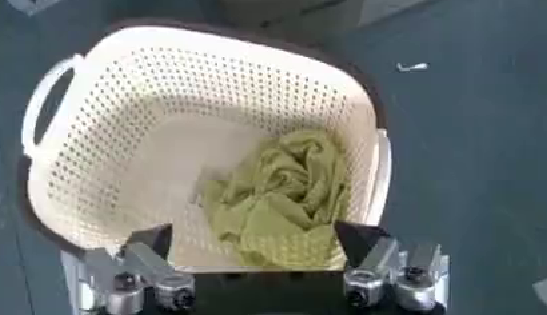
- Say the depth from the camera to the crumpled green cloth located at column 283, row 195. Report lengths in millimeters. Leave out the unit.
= 561
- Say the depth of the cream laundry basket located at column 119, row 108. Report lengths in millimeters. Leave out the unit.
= 608
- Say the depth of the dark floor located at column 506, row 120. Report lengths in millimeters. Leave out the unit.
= 720
